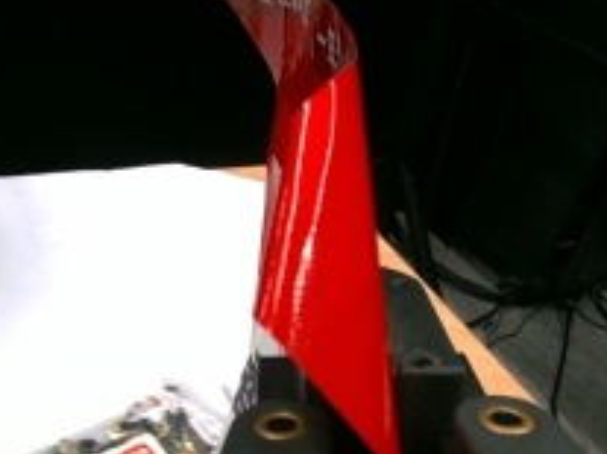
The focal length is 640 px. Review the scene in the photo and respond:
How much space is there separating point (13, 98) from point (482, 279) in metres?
1.30

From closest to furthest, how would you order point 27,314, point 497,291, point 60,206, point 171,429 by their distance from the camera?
point 171,429
point 27,314
point 60,206
point 497,291

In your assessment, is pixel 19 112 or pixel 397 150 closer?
pixel 19 112

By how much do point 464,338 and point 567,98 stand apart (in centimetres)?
114.9

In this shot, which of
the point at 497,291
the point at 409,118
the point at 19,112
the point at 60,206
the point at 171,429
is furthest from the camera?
the point at 497,291

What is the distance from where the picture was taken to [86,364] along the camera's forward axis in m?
0.45

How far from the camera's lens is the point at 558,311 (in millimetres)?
1815

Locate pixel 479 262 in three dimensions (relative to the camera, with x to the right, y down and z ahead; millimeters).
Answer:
(519, 106, 1881)

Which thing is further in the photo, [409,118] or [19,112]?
[409,118]

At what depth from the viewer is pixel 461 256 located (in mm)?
1916

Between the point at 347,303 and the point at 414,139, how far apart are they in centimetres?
165.6

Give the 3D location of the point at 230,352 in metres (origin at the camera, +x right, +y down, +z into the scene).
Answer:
(-0.057, 0.098, 0.488)

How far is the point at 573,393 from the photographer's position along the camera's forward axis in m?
1.54

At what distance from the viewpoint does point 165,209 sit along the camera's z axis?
0.63 metres

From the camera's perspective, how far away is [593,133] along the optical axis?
1519 mm

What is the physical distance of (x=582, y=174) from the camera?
1.57m

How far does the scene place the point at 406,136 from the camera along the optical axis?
1.69 meters

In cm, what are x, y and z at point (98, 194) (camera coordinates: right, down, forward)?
(-20.2, -3.1, 63.1)

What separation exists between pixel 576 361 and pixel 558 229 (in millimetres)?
349

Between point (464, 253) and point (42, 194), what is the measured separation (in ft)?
4.90

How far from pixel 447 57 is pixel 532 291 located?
68.8cm

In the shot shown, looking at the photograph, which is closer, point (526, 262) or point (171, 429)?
point (171, 429)

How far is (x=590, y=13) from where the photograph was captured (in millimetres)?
1453
